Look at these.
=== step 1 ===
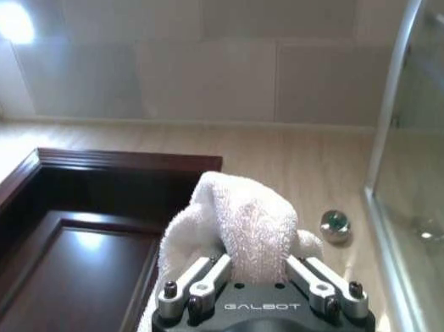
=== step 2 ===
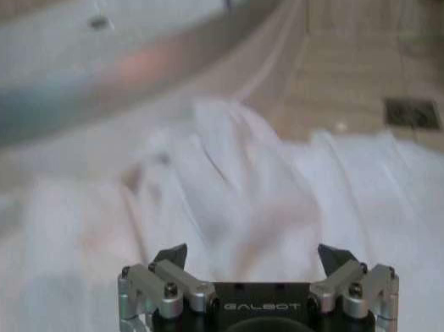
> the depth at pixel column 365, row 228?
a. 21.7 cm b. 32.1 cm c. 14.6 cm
b.
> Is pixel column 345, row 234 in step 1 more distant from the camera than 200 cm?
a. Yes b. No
b.
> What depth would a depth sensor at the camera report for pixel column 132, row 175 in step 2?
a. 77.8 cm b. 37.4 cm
b.
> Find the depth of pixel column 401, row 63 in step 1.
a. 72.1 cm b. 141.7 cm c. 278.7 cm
a.
